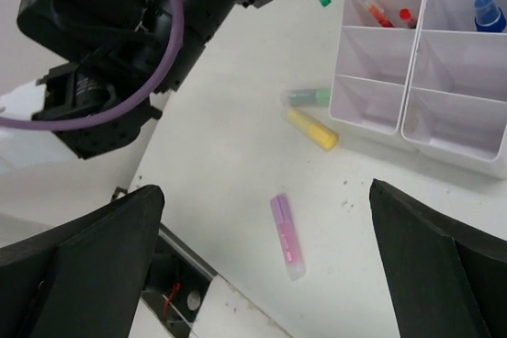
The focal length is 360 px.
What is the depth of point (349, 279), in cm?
43.0
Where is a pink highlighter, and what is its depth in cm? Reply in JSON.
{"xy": [279, 203], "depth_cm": 52.0}
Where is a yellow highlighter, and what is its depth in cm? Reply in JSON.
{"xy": [304, 122], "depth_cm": 53.7}
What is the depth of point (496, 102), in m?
0.303
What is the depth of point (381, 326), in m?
0.390
